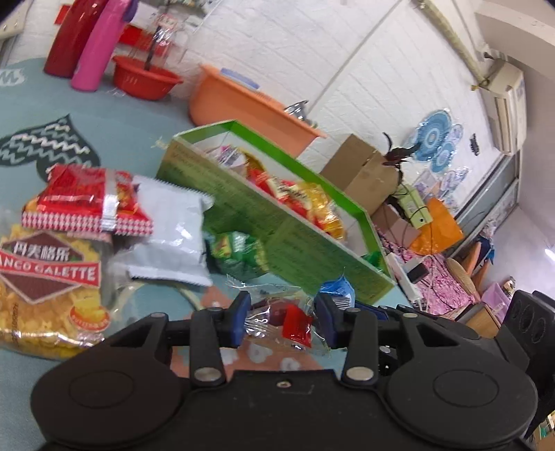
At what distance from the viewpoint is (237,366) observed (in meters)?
0.17

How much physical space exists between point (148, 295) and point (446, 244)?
57.80 inches

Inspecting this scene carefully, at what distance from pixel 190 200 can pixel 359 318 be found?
0.17 meters

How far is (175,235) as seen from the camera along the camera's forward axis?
17.9 cm

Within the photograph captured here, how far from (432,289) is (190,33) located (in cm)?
125.8

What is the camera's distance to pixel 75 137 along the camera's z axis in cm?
22.0

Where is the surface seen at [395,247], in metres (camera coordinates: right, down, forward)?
(0.470, 0.042, 1.028)

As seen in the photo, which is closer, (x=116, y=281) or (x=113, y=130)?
(x=116, y=281)

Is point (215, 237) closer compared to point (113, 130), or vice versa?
point (215, 237)

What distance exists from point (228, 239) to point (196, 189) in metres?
0.06

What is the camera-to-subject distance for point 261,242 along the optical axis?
240 millimetres

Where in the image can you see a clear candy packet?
(284, 317)

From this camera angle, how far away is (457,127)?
1.11 meters

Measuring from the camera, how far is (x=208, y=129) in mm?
297

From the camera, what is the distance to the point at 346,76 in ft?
2.37

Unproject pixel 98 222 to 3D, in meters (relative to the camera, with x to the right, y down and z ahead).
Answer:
(-0.116, -0.009, 0.131)

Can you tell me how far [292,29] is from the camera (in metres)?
0.55

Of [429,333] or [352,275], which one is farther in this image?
[352,275]
